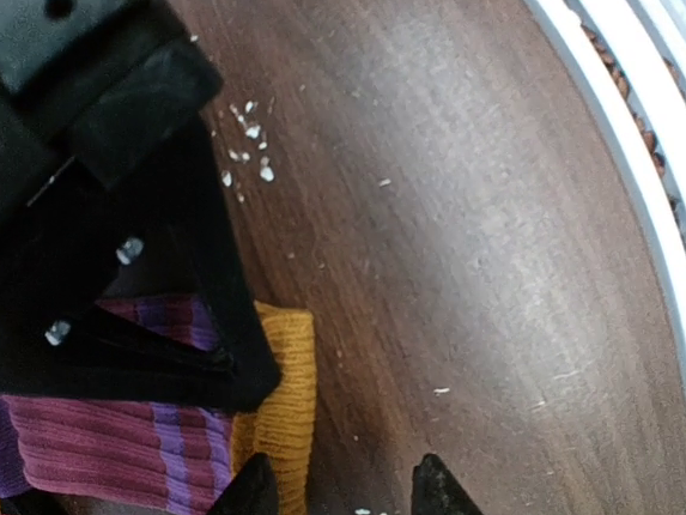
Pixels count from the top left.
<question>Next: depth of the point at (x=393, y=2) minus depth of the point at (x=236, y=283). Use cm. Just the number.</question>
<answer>3.2</answer>
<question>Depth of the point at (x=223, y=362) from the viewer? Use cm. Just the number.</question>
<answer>10.6</answer>
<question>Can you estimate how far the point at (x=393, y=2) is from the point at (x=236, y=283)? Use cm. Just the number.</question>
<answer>10.4</answer>
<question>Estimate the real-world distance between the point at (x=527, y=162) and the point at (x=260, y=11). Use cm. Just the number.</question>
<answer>10.2</answer>
